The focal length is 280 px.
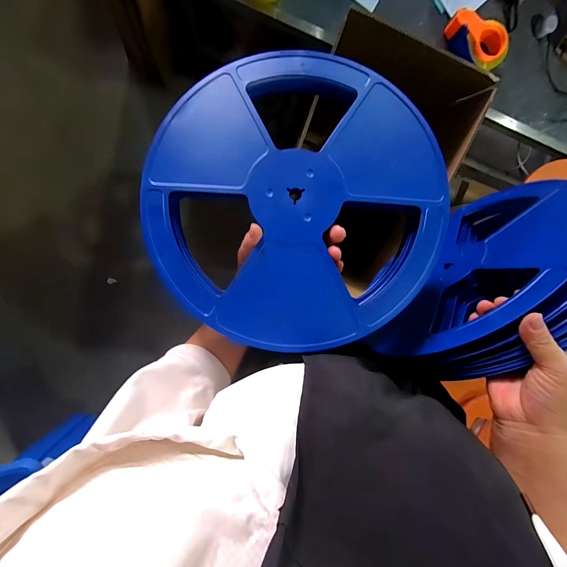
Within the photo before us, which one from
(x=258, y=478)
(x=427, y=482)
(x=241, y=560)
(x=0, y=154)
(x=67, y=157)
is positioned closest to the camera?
(x=241, y=560)

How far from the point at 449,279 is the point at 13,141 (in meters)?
1.69

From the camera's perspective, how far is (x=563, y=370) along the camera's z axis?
0.24m

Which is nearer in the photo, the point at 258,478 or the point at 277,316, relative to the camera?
the point at 258,478

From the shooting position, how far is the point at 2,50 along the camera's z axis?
1.17m

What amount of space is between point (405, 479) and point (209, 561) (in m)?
0.13

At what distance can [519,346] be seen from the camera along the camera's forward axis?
26.7cm

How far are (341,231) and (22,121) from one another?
1630mm

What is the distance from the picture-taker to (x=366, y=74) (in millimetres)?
312

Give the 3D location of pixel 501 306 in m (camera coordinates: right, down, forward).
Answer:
(0.219, 0.023, 0.285)

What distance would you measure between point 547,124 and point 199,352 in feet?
3.72

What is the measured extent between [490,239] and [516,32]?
2.837 feet

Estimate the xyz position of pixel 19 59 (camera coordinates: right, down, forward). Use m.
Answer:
(-1.112, -0.942, 1.190)

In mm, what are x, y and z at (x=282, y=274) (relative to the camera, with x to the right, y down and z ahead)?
(-1, -9, 305)

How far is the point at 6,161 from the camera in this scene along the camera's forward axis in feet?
3.85

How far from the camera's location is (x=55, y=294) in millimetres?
1360

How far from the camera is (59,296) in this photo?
4.493ft

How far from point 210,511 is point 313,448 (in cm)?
7.0

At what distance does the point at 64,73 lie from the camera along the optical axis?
4.086 feet

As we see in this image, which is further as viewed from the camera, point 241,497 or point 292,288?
point 292,288

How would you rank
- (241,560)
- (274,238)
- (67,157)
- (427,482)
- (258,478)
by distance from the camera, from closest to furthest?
(241,560) < (258,478) < (427,482) < (274,238) < (67,157)

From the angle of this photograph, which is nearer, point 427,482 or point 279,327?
point 427,482

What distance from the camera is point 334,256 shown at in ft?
0.97
